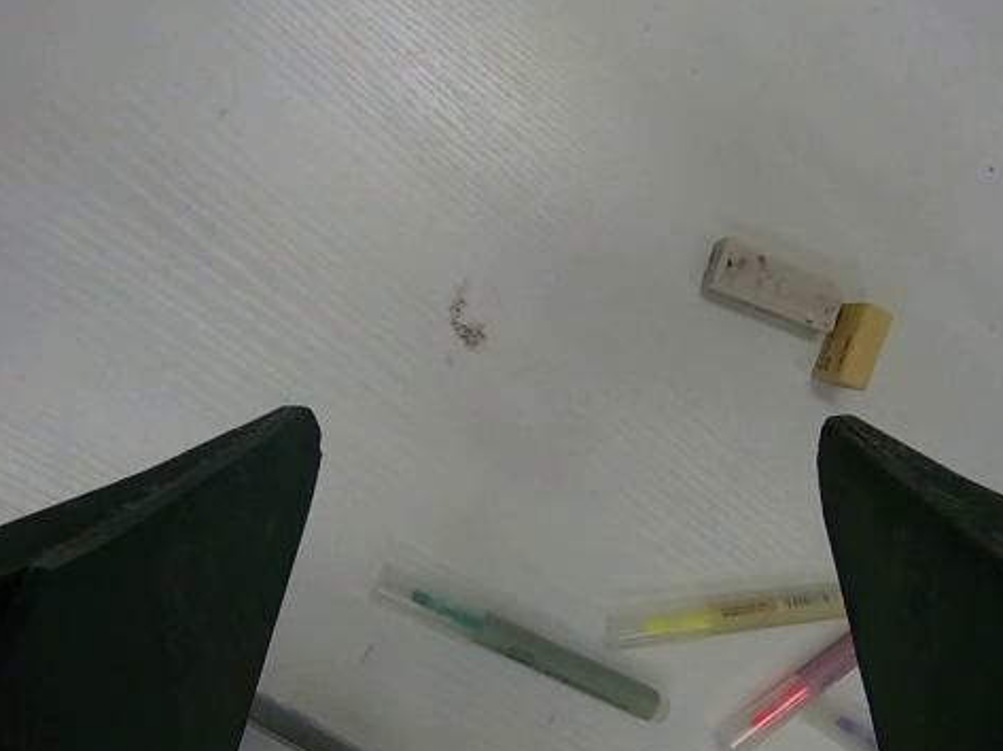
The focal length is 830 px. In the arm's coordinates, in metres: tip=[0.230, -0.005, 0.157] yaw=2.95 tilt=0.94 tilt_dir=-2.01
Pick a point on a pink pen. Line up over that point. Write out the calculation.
Pink pen: pixel (783, 701)
Going straight down, the gripper lands at: (445, 388)
Offset right in the image ≈ 0.132 m
Offset up in the image ≈ -0.123 m
Image right, in the arm's axes = (cos(yaw), sin(yaw)) = (cos(2.95), sin(2.95)) = (-0.982, 0.190)
Image up, in the arm's axes = (-sin(yaw), cos(yaw)) = (-0.190, -0.982)
Move = offset right × image right + offset up × image up = 0.132 × (-0.982, 0.190) + (-0.123) × (-0.190, -0.982) = (-0.106, 0.146) m
New position = tip + move = (0.230, -0.005) + (-0.106, 0.146) = (0.124, 0.141) m
Length of the move = √((-0.106)² + 0.146²) = 0.180 m
Already lined up (within 0.02 m)? 0.180 ≥ 0.02, so no
